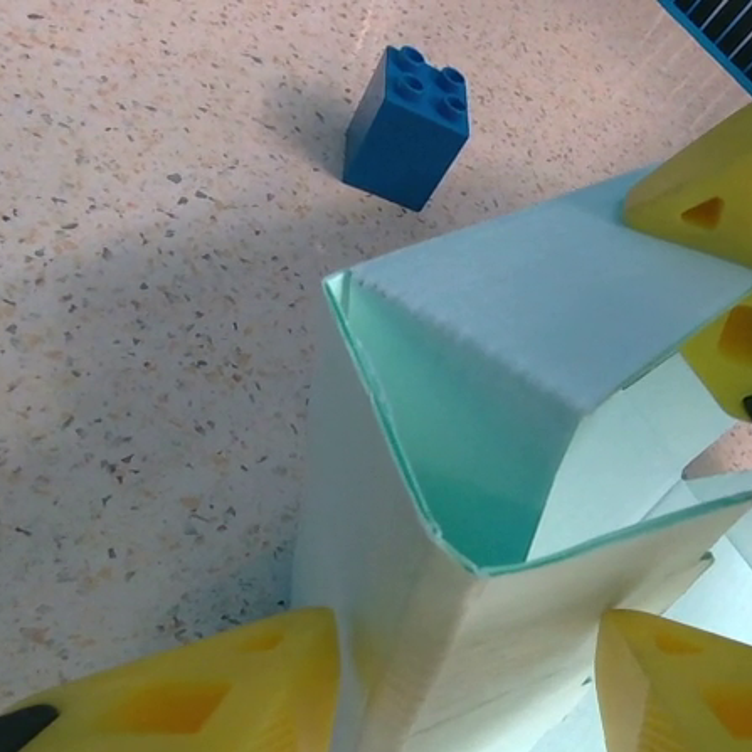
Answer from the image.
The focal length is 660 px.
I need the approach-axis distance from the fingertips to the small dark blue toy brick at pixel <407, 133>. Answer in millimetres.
About 170 millimetres along the axis.
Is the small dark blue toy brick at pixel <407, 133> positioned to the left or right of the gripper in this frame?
Confirmed: left.
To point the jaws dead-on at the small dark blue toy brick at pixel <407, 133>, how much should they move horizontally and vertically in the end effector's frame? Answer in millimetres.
Shift 21 millimetres to the left and 54 millimetres up.
